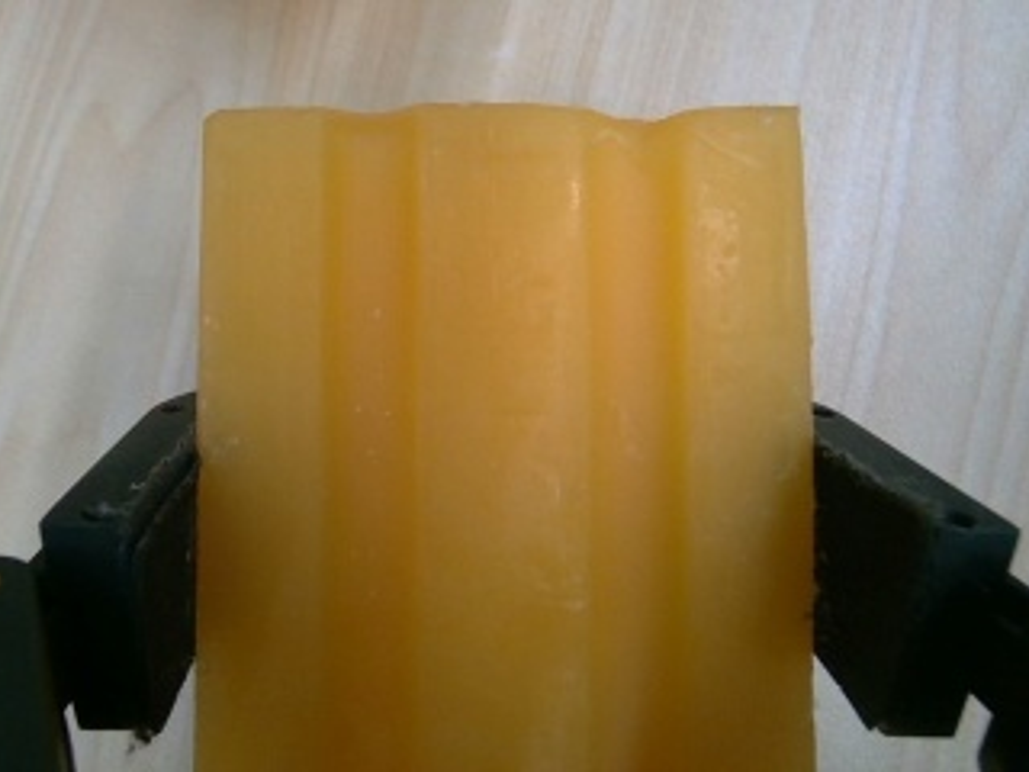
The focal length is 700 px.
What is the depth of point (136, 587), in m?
0.066
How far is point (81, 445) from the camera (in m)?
0.156
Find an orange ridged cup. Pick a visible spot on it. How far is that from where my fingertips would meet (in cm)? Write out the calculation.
Where the fingertips would meet: pixel (484, 432), depth ≈ 11.4 cm
Orange ridged cup: pixel (500, 435), depth ≈ 7.3 cm
Ahead = object depth − fingertip depth = 7.3 − 11.4 = -4.1 cm
Right of the fingertips ≈ -0.2 cm
Down from the fingertips ≈ -0.2 cm
Total distance = √(ahead² + right² + down²) = √((-4.1)² + (-0.2)² + (-0.2)²) = 4.1 cm
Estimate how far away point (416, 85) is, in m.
0.153
